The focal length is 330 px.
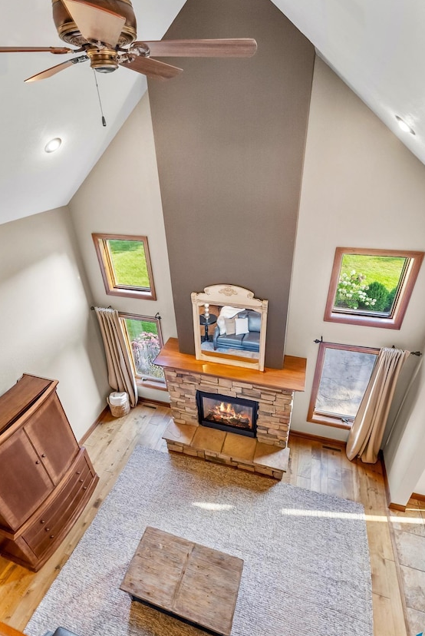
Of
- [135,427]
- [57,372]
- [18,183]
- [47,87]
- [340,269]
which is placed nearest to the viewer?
[47,87]

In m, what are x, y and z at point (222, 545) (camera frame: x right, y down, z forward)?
(0.11, 2.63, 3.83)

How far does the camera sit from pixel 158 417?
550cm

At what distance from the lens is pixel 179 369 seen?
14.3 ft

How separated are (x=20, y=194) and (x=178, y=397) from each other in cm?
315

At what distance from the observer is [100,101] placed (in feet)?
9.37

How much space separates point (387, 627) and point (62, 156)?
5.62 meters

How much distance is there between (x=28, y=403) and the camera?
135 inches

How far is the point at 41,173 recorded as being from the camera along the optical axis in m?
3.21

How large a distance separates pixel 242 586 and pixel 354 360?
9.36 feet

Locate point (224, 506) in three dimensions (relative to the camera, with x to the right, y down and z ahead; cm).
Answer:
(15, 241, 421)

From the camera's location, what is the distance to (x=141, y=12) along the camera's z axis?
7.80ft

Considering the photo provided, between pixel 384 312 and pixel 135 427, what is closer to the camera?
pixel 384 312

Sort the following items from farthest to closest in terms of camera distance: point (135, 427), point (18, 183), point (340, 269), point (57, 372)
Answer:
point (135, 427), point (57, 372), point (340, 269), point (18, 183)

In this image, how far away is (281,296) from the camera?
374cm

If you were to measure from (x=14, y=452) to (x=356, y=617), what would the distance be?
374cm

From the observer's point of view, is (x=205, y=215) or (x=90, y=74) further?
(x=205, y=215)

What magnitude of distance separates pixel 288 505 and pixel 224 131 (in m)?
4.40

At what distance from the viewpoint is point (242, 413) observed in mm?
4632

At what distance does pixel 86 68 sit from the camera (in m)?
2.39

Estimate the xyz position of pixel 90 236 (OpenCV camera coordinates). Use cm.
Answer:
(-171, -114, 449)

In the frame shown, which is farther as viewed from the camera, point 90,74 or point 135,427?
point 135,427

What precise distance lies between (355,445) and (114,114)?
16.4 ft
